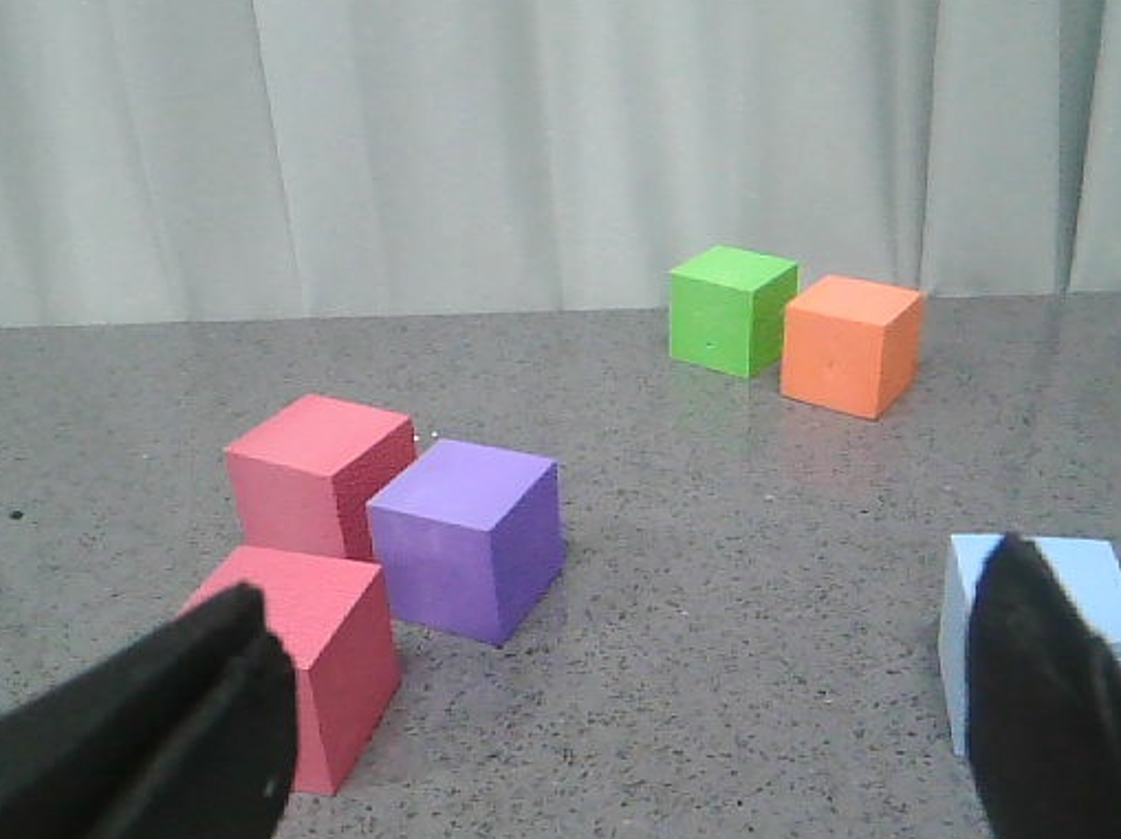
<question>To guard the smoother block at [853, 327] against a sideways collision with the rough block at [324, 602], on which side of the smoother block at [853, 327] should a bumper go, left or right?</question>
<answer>Left</answer>
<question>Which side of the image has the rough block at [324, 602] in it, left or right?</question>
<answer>Left</answer>
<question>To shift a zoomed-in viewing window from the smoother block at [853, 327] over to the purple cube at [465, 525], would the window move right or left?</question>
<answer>Left</answer>
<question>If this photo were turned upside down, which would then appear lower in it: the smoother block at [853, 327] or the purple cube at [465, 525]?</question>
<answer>The smoother block</answer>
